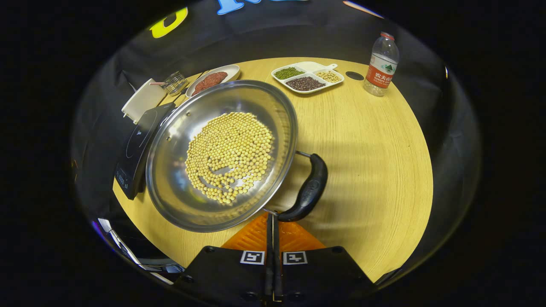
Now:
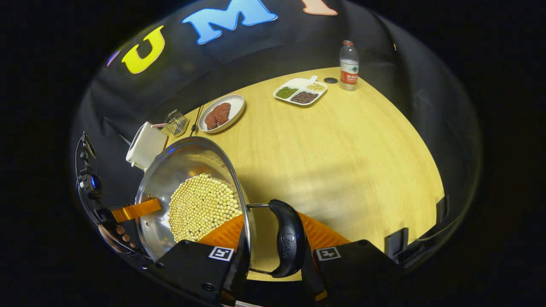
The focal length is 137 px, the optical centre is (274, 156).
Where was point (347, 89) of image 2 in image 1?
[370, 92]
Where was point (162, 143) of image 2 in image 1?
[158, 99]
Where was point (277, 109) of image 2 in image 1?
hidden
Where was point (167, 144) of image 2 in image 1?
[163, 101]
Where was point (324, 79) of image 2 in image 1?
[346, 72]
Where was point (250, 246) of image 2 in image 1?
on the gripper
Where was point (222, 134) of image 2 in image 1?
hidden
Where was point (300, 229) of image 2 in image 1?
on the gripper
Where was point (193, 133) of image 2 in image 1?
[182, 99]
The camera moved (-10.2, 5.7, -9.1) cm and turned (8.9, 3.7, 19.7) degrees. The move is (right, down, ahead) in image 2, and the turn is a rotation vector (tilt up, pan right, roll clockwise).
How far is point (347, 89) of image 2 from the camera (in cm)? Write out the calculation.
Match in image 1: (370, 92)
Lens distortion: too large to triangulate
Depth ≈ 36.2 cm
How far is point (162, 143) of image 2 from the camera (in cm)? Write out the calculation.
Match in image 1: (158, 99)
Lens distortion: too large to triangulate
Depth ≈ 51.4 cm
